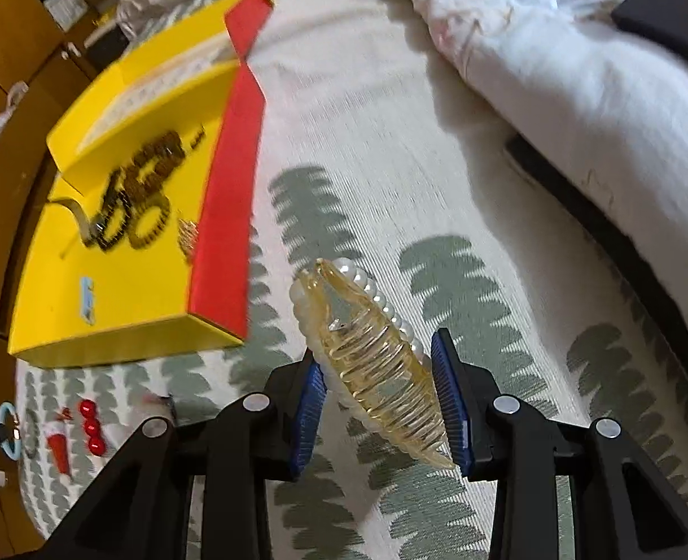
Checking the spot at pixel (678, 197) against the spot at pixel (455, 88), the one with less depth is the spot at pixel (678, 197).
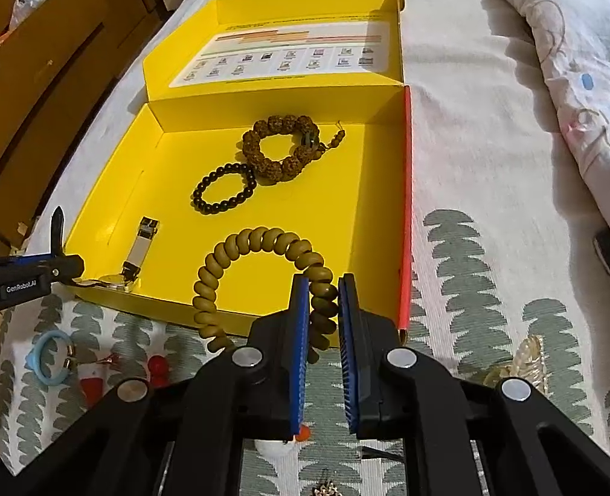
Checking the spot at pixel (483, 69) against the spot at pixel (41, 426), the one with less depth is the spot at pixel (41, 426).
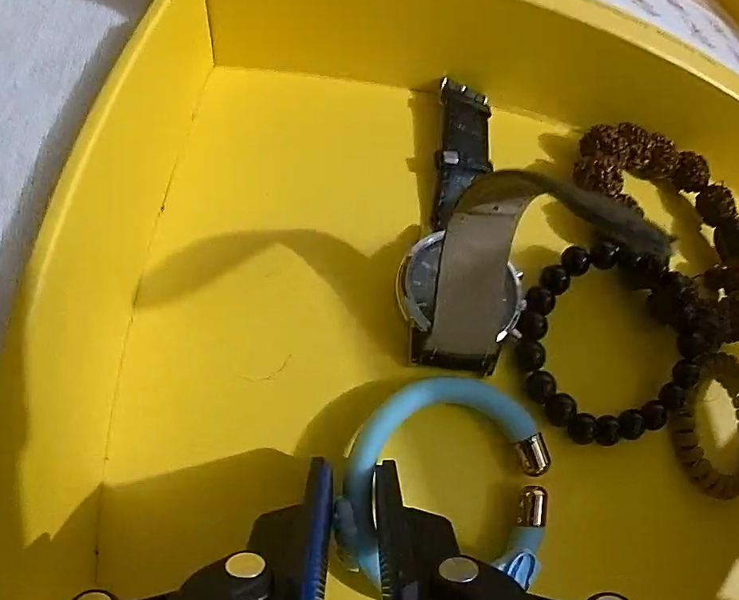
Checking the spot at pixel (189, 329) against the spot at pixel (487, 60), the one with less depth is the spot at pixel (189, 329).
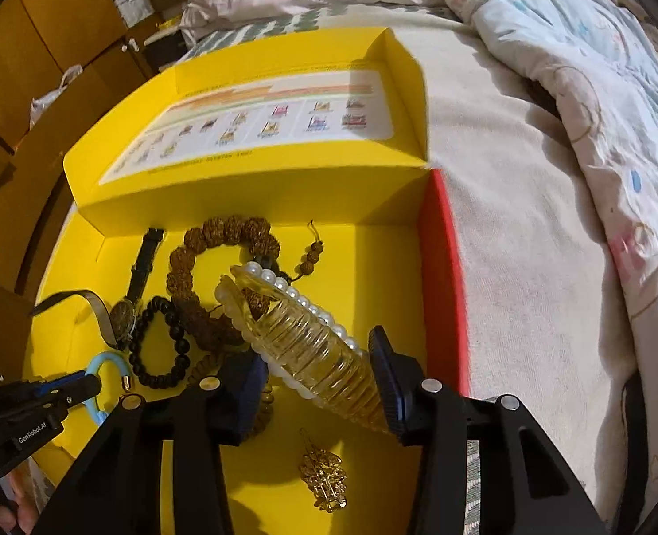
Checking the spot at pixel (375, 38) against the spot at pixel (265, 302), the one with less depth is the spot at pixel (265, 302).
